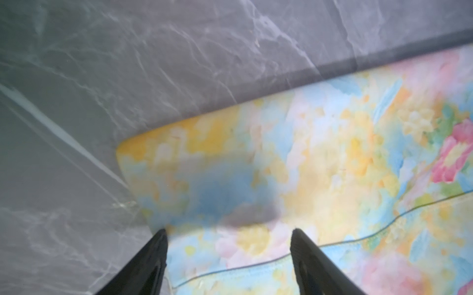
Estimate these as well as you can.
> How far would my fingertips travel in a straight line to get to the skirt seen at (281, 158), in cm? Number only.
5.4
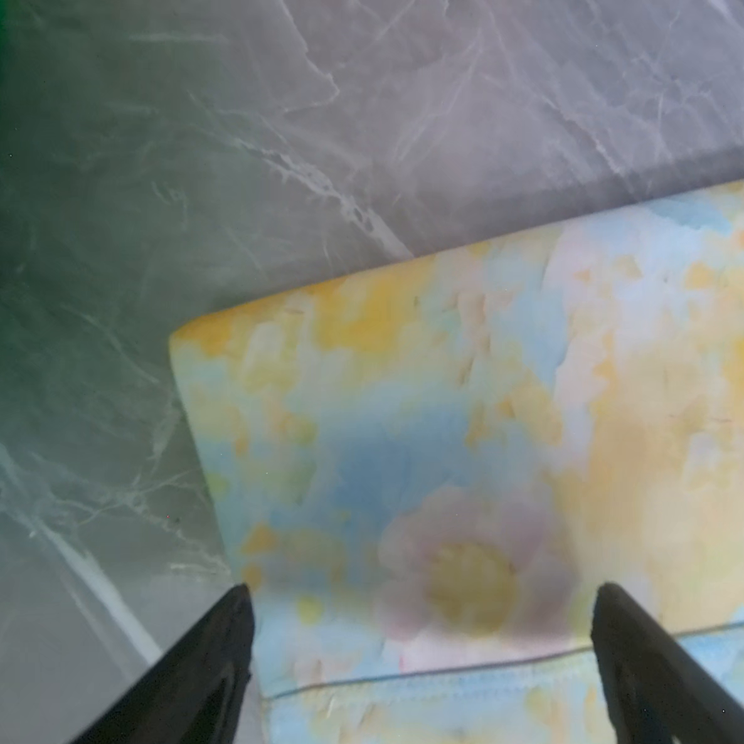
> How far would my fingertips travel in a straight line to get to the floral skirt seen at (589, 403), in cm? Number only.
6.4
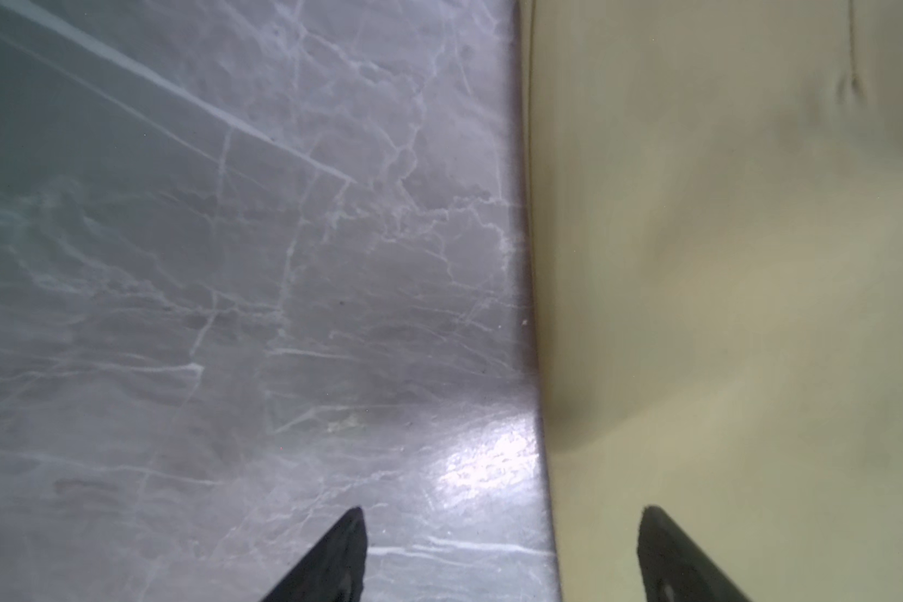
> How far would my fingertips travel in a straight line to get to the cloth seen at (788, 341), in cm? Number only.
11.4
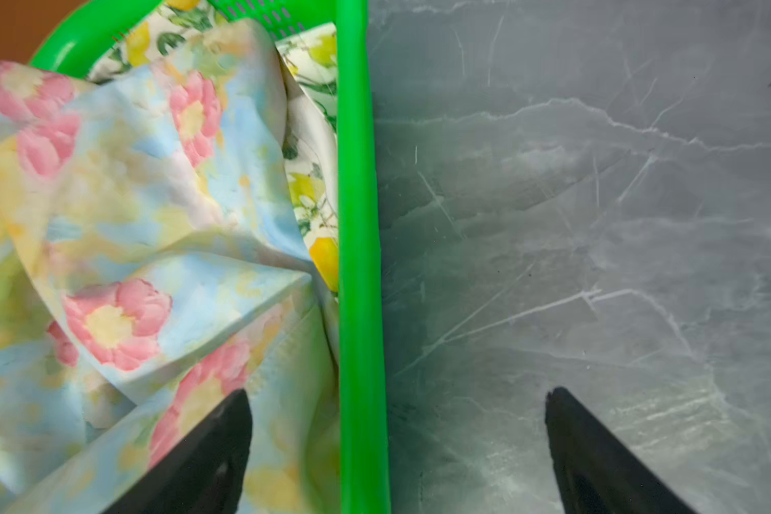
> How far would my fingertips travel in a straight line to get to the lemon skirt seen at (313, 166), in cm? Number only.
11.3
